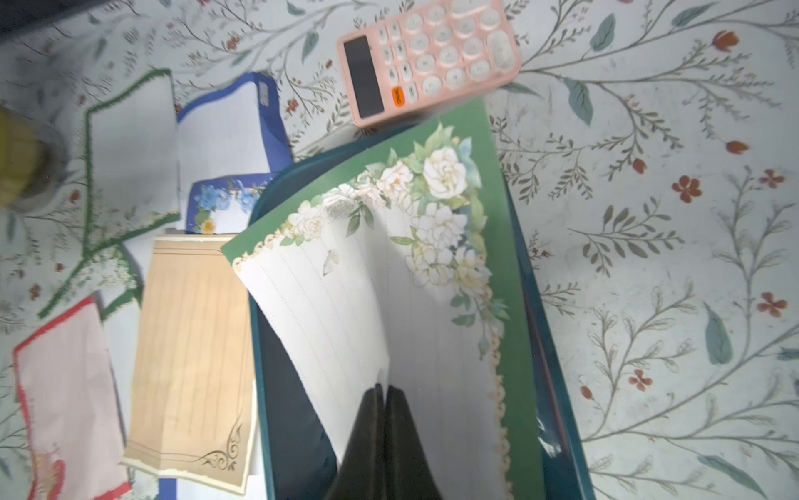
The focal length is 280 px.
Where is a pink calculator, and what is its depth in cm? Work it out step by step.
Pixel: (439, 53)
Opposite edges: (345, 81), (511, 31)
Apparent size = sqrt((511 - 345)^2 + (81 - 31)^2) = 173 px
Actual size ≈ 13.9 cm
Depth = focal length * actual size / apparent size = 280 * 13.9 / 173 = 22.5 cm
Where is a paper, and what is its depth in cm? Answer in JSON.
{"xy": [192, 405], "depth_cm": 23.9}
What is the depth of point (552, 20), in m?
0.23
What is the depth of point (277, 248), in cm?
14.8
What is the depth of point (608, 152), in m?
0.20
